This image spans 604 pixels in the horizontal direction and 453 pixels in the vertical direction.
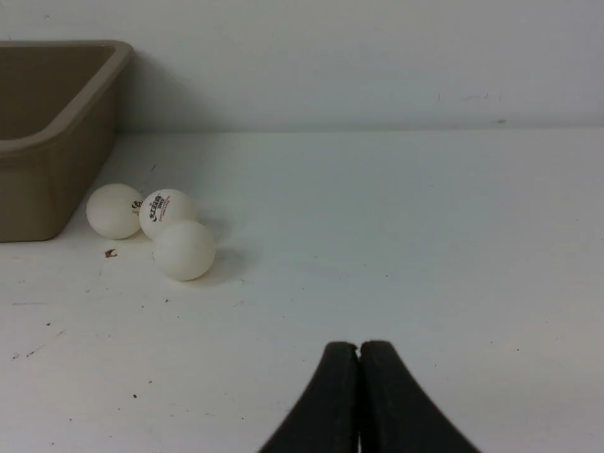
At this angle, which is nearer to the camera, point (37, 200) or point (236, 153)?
point (37, 200)

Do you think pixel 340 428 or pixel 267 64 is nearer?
pixel 340 428

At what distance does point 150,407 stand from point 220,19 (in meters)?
0.37

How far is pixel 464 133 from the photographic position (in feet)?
1.92

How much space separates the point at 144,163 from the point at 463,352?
351 mm

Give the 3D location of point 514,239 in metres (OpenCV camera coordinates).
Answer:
(0.162, 0.010, 0.424)

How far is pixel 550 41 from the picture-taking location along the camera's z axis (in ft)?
1.79

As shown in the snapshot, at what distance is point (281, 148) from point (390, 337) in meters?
0.28

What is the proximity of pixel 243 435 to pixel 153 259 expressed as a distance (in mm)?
171

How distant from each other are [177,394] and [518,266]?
0.24m

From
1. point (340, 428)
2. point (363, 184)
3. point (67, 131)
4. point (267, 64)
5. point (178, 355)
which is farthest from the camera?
point (267, 64)

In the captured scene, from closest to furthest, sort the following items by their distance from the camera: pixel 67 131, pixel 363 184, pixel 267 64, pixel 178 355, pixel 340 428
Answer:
pixel 340 428, pixel 178 355, pixel 67 131, pixel 363 184, pixel 267 64

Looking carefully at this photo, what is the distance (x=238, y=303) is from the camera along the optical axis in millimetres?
375

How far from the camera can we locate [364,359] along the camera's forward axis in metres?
0.10

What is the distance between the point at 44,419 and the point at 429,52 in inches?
17.70

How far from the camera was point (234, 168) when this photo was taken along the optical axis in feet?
1.75

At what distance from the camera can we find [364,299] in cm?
37.4

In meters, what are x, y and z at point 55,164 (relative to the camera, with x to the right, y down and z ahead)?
(-0.164, -0.041, 0.396)

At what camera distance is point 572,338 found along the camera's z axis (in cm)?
33.6

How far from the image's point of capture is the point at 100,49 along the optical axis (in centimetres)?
54.3

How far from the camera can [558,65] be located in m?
0.56

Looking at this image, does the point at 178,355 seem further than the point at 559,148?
No

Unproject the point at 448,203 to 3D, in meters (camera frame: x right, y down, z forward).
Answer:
(0.123, -0.019, 0.470)
